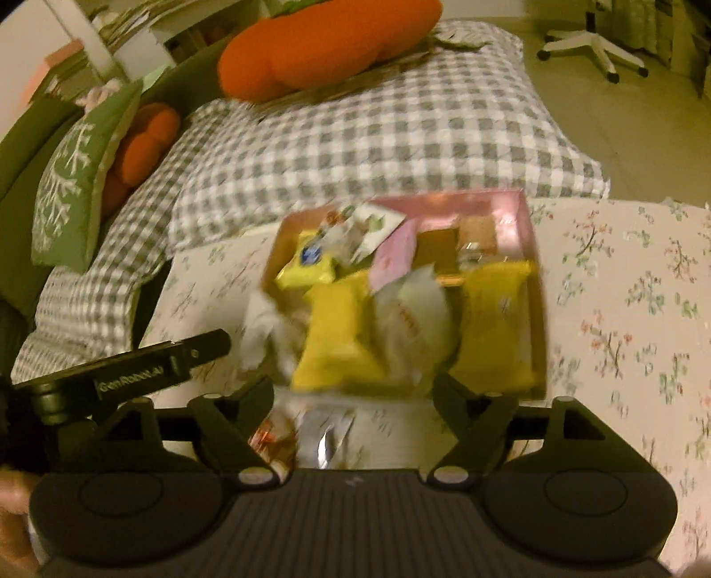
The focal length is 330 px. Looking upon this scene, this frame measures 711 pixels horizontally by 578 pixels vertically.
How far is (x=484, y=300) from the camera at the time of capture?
22.4 cm

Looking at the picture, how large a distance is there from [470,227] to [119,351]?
47.7 cm

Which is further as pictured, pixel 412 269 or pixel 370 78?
pixel 370 78

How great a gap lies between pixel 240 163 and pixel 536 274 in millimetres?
374

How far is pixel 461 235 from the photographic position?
28.6cm

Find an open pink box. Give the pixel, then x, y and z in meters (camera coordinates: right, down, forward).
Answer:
(511, 214), at (0.156, -0.087, 0.291)

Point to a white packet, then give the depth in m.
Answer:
(413,320), 0.231 m

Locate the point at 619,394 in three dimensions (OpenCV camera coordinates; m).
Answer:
(0.215, 0.074, 0.194)

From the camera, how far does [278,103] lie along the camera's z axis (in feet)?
1.433

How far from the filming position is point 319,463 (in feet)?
0.765

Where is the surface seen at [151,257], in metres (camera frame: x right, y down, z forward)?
(-0.322, -0.072, 0.456)

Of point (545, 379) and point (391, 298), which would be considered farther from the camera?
point (391, 298)

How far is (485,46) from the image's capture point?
407 mm

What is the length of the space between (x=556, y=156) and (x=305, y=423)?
36.2 centimetres

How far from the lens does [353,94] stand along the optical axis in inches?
15.62

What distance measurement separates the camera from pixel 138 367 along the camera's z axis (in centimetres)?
13.3

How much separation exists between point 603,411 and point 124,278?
1.947 feet

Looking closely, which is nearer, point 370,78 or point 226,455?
point 226,455

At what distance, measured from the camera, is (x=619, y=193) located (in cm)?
63.2
